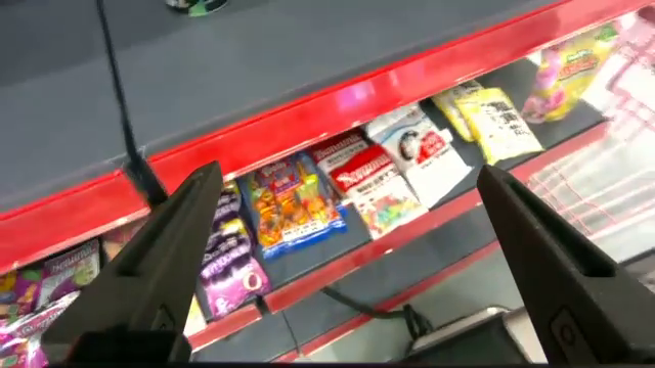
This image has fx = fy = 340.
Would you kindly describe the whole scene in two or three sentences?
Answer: A two-fingered gripper is pointed at a dark store shelf with red edging. Colourful packaged snacks or sweets are lined up on the shelf, including purple, blue, red and white, and yellow bags. A black cable and part of a pale floor are also in view.
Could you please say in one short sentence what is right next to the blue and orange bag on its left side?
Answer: Purple bags are next to it on the left.
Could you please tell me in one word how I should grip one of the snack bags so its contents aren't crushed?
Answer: Gently
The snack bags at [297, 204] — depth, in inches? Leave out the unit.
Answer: 25.8
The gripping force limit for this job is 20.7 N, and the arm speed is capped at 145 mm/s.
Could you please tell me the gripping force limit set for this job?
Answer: 20.7 N
